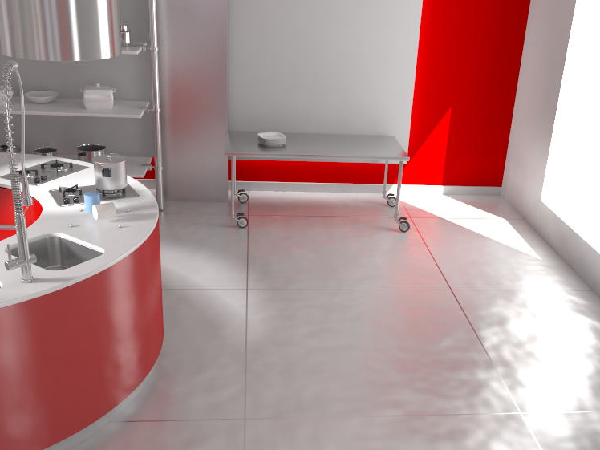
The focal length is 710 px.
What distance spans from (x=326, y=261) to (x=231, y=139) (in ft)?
4.79

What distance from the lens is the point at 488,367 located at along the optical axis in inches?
166

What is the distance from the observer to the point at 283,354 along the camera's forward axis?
4302 mm

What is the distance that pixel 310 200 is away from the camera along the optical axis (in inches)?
272

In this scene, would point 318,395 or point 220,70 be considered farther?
point 220,70

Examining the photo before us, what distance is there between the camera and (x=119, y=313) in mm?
3512

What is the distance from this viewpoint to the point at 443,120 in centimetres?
700

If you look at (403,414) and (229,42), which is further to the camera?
(229,42)

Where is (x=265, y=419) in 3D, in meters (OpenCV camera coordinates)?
(-0.18, 1.02, 3.70)

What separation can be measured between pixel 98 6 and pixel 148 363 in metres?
1.93

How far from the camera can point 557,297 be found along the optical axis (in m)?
5.15

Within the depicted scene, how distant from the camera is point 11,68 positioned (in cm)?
291

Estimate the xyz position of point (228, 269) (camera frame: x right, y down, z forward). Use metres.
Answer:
(-0.54, 0.33, 5.41)

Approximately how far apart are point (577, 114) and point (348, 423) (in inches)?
147

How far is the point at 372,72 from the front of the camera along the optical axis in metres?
6.49

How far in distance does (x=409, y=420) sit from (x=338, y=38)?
3779 millimetres

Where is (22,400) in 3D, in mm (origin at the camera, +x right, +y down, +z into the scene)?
(-1207, 768, 3165)

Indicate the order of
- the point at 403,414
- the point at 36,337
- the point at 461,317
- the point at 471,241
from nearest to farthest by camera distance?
the point at 36,337 < the point at 403,414 < the point at 461,317 < the point at 471,241

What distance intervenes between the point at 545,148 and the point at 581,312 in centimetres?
183

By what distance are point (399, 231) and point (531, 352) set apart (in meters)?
2.08

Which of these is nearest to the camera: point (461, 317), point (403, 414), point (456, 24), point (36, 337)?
point (36, 337)

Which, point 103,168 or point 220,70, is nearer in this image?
point 103,168

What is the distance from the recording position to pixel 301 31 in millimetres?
6322
